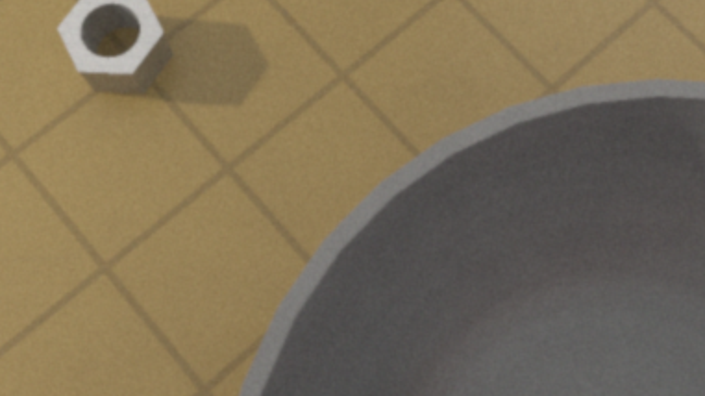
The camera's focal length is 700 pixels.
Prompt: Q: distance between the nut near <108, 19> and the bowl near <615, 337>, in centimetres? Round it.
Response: 13 cm

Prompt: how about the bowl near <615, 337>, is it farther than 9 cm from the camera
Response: Yes

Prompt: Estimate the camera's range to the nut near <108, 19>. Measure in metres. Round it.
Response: 0.15 m

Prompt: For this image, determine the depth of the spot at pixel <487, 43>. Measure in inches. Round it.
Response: 6 in

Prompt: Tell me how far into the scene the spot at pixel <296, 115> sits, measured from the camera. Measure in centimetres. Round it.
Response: 15 cm

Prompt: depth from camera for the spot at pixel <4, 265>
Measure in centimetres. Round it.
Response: 14 cm

